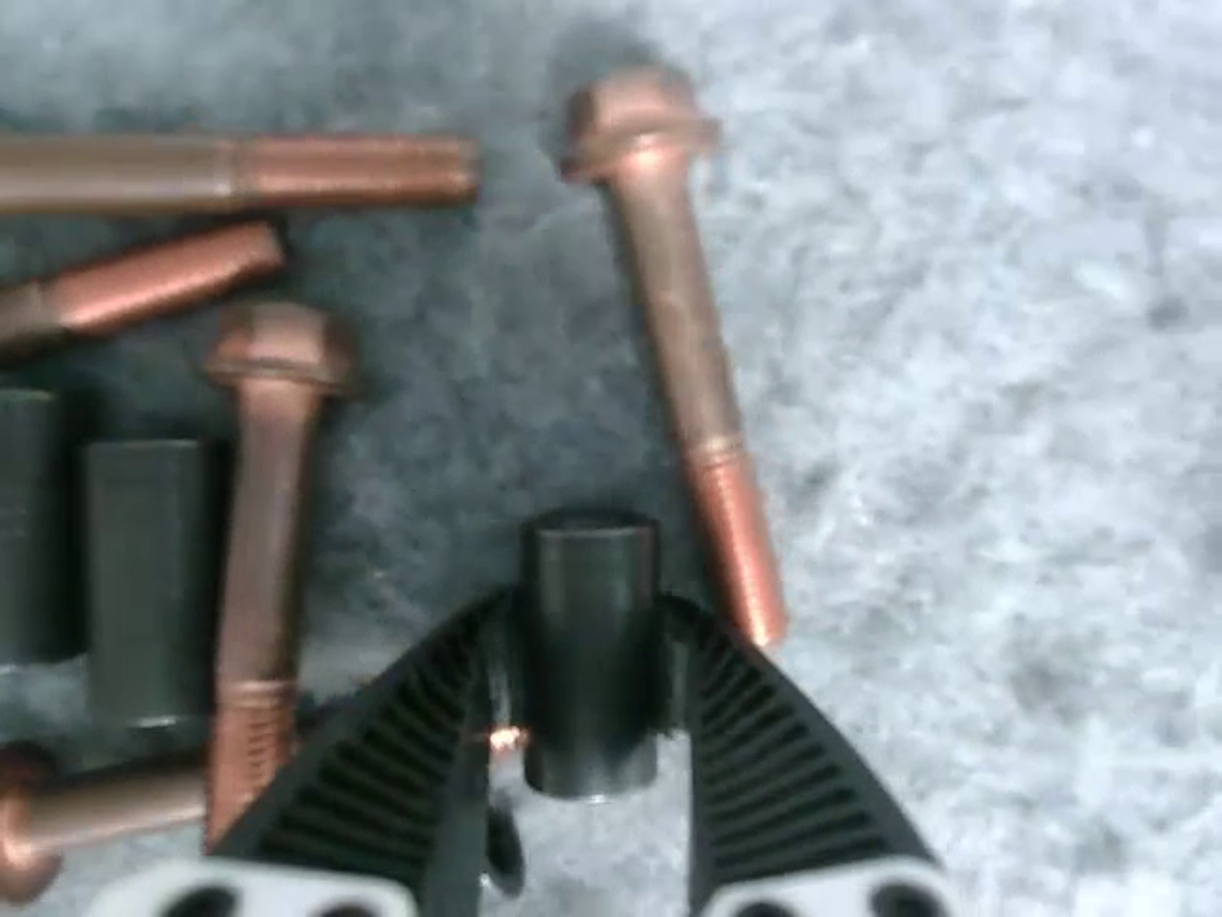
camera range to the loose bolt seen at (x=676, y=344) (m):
0.11
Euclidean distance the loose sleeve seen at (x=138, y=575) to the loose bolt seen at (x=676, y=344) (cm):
7
